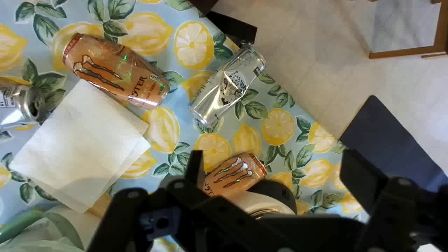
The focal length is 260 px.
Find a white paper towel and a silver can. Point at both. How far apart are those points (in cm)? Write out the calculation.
White paper towel: pixel (88, 144), depth ≈ 43.3 cm
Silver can: pixel (221, 92), depth ≈ 43.1 cm
Gap in the image plane ≈ 24.1 cm
Depth gap = 43.3 - 43.1 = 0.2 cm
Total distance = √(gap in the image plane² + depth gap²) = √(24.1² + 0.2²) = 24.1 cm
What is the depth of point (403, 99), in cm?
150.7
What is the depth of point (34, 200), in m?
0.425
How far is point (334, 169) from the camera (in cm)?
57.1
